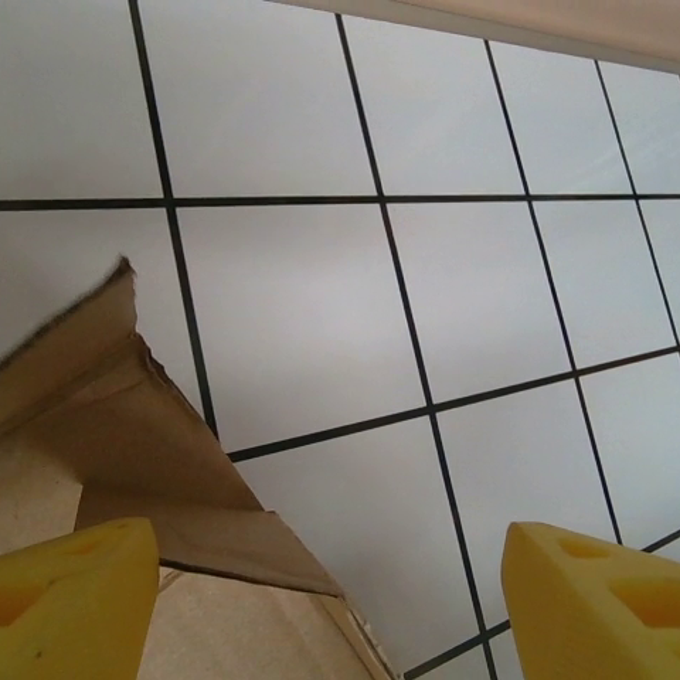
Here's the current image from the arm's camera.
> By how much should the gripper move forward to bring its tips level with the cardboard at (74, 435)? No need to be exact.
7 centimeters
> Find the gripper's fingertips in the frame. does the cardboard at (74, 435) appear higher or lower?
higher
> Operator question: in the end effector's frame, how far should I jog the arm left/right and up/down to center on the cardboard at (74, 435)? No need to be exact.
left by 8 centimeters, down by 3 centimeters
